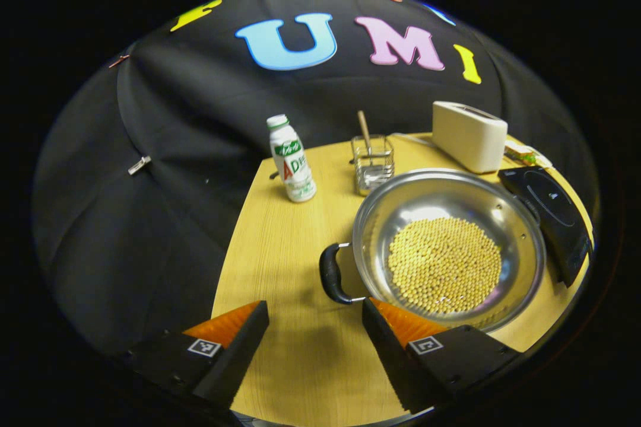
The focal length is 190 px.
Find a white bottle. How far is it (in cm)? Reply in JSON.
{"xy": [288, 153], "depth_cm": 32.4}
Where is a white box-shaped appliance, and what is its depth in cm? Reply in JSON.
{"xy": [454, 131], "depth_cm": 34.6}
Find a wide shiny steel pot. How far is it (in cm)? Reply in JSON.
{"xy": [428, 193], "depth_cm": 28.1}
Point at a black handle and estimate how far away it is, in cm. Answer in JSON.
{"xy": [330, 274], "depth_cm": 18.4}
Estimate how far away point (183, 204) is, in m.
0.640
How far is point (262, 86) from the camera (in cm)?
48.4
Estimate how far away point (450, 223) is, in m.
0.261
